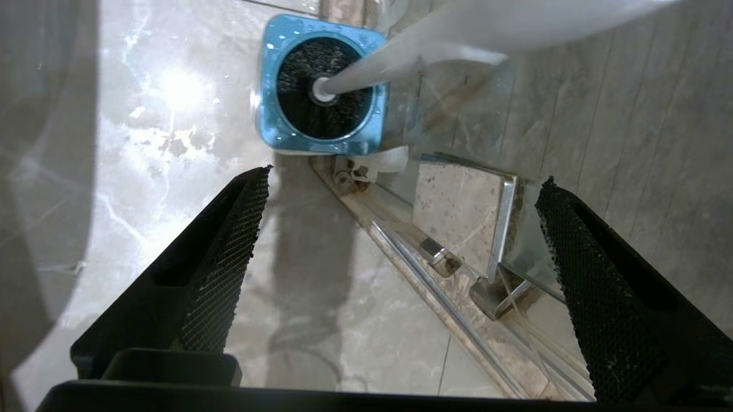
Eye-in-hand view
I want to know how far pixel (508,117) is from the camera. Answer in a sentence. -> The camera depth at pixel (508,117) is 21.1 in.
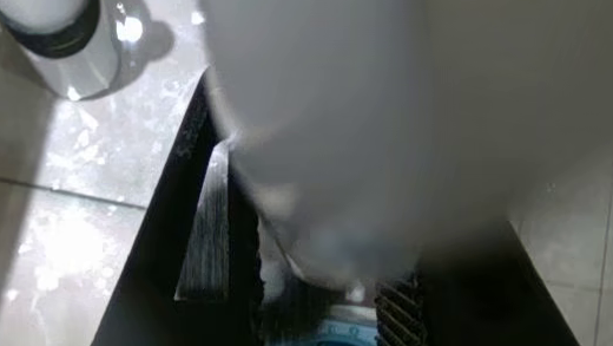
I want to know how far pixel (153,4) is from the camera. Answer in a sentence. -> The camera depth at pixel (153,4) is 21.3 in.
